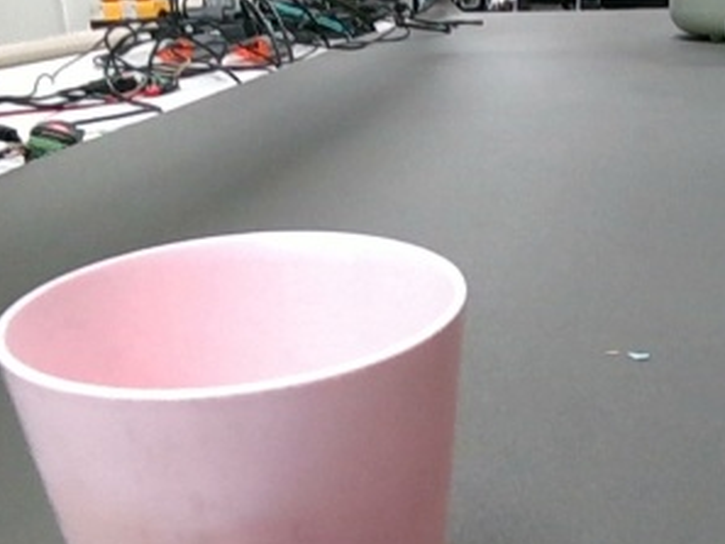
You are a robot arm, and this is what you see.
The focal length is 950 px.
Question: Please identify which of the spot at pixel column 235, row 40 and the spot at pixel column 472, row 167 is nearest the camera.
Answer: the spot at pixel column 472, row 167

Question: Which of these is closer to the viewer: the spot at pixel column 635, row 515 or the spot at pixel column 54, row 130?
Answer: the spot at pixel column 635, row 515

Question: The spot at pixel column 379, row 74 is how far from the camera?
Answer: ~1069 millimetres

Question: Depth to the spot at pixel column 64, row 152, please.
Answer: ~738 millimetres

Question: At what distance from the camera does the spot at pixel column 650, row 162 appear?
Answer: ~586 millimetres

